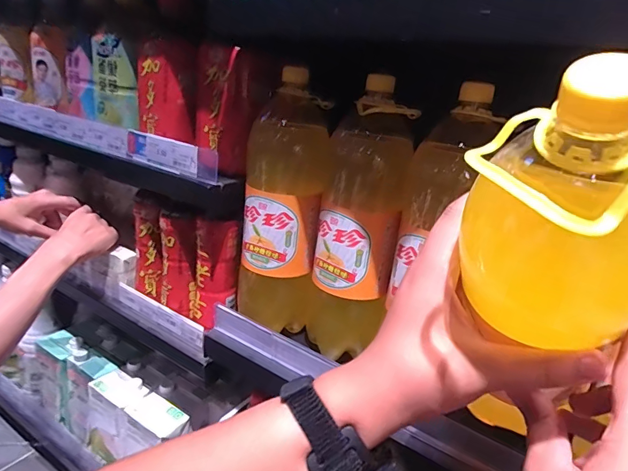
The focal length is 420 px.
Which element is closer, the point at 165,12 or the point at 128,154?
the point at 165,12

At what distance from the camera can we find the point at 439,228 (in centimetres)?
27.3

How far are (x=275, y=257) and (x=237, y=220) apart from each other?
8.6 centimetres

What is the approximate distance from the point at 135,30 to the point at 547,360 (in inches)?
23.97

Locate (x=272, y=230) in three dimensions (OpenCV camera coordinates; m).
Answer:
(-0.050, -0.006, 0.507)

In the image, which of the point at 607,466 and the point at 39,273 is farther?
the point at 39,273

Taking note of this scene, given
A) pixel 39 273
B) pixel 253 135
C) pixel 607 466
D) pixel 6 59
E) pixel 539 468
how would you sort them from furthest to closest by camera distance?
pixel 6 59
pixel 39 273
pixel 253 135
pixel 539 468
pixel 607 466

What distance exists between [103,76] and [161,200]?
0.197 metres

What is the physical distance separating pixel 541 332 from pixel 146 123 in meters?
0.538

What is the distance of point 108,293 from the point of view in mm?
737

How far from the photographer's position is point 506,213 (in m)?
0.210

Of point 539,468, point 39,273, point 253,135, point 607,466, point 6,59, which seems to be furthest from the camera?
point 6,59

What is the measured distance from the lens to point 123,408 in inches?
29.02

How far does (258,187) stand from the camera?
0.515m

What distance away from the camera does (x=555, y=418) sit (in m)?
0.259

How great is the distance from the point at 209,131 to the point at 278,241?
174 millimetres

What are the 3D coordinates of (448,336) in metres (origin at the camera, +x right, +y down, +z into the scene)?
(0.080, 0.060, 0.251)

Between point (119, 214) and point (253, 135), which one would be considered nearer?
point (253, 135)

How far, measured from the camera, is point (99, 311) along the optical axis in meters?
1.127

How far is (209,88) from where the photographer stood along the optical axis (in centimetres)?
52.9

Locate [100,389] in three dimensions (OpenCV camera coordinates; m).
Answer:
(-0.391, 0.284, 0.771)

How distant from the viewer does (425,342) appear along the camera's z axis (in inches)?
9.93

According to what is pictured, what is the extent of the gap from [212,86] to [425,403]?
1.450 feet
